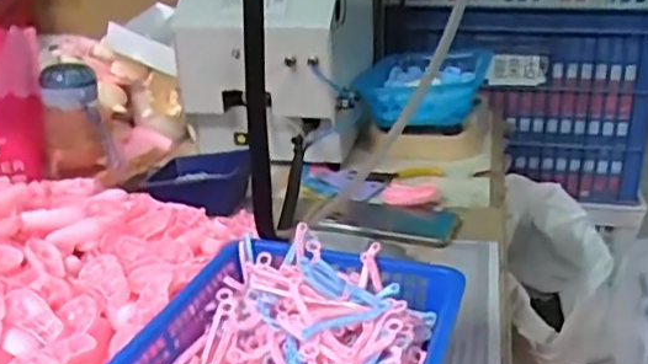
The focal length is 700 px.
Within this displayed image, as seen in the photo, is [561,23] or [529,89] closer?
[561,23]

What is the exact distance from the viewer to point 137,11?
1.117 m

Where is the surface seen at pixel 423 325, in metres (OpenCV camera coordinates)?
(0.079, 0.114, 0.553)

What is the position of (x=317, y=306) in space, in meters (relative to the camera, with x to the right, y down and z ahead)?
(-0.005, 0.096, 0.537)

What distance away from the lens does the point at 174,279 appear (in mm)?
580

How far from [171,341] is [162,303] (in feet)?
0.143

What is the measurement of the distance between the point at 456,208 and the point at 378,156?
0.672ft

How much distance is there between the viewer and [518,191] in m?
1.200

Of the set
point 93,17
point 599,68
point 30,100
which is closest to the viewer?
point 30,100

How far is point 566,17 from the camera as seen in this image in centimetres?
121.1

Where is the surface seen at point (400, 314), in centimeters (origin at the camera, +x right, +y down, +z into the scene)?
(6.1, 10.5, 55.1)

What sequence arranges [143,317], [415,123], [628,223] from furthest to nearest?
[628,223] → [415,123] → [143,317]

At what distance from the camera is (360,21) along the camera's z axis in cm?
103.1

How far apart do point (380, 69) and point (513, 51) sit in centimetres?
32.9

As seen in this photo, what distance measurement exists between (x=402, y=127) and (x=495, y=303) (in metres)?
0.360

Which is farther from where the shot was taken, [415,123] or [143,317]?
[415,123]

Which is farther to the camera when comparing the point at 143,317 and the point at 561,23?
the point at 561,23

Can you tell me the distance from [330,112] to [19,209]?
1.229 ft

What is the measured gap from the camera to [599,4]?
3.961ft

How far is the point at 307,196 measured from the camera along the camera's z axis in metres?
0.863

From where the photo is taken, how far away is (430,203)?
0.810 meters

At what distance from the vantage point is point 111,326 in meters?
0.576

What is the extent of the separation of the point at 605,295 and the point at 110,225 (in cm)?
79.2
